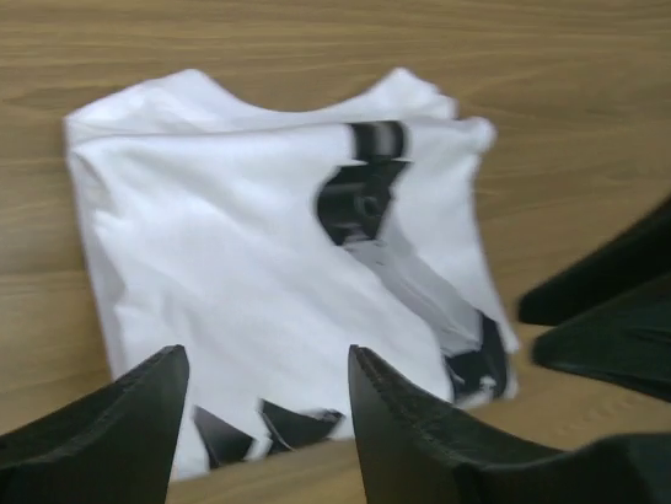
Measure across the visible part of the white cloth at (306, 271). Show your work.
Physical size ≈ 19.1 cm
Opposite edges: (270, 110), (343, 435)
Size in the image = √((343 − 270)² + (435 − 110)²) = 333 px
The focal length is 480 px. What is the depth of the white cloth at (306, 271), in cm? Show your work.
Depth = focal length × physical size / size in the image = 480 × 19.1 / 333 = 27.5 cm
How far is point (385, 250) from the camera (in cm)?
29.9
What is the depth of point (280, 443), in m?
0.239
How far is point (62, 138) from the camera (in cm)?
24.3
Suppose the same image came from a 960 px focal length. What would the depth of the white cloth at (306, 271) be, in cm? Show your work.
Depth = focal length × physical size / size in the image = 960 × 19.1 / 333 = 55.1 cm
